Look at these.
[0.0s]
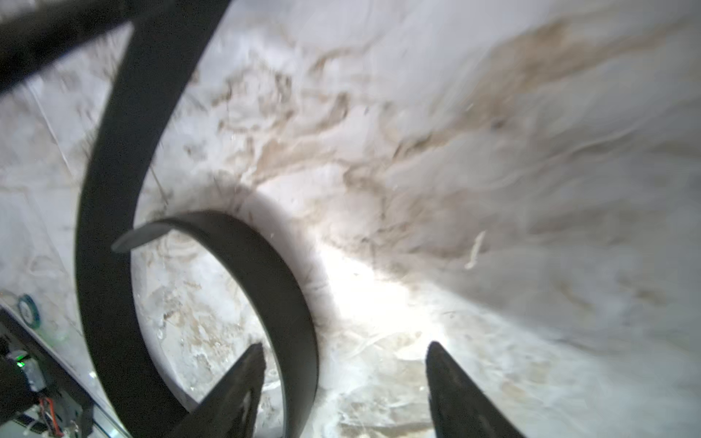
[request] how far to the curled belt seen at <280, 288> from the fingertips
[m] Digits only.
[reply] 0.058
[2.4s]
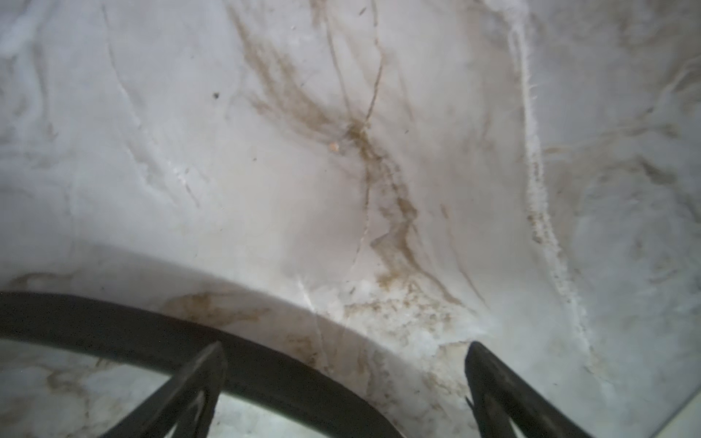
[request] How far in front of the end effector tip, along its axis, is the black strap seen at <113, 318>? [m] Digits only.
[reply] 0.029
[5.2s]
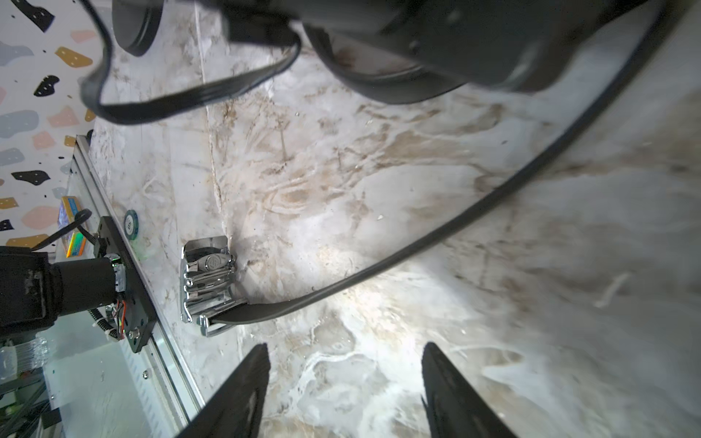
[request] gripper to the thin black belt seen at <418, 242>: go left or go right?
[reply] right
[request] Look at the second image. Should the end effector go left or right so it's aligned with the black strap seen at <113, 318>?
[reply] left
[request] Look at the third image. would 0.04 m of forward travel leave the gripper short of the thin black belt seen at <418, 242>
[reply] Yes.
